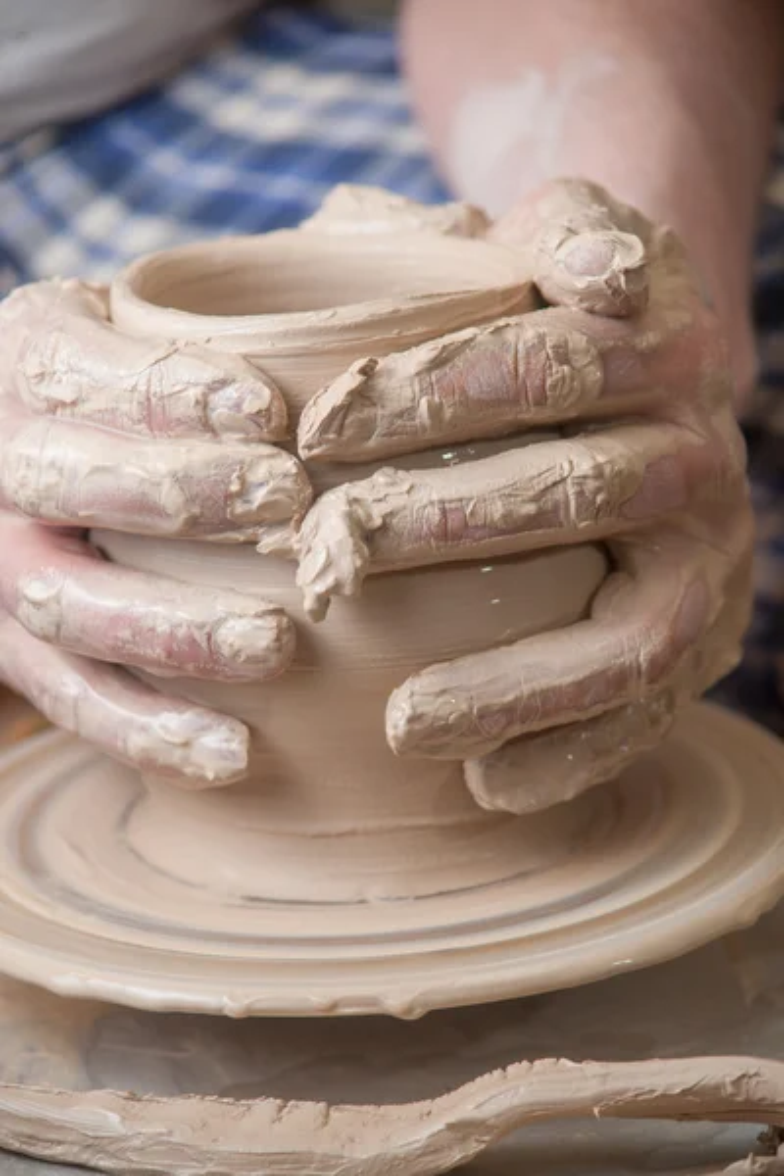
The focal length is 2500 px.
Would you mind estimating how wide the clay vessel is?
About 160 mm across.
What's the z-distance of the clay vessel from the camera?
I'd say 572 mm.
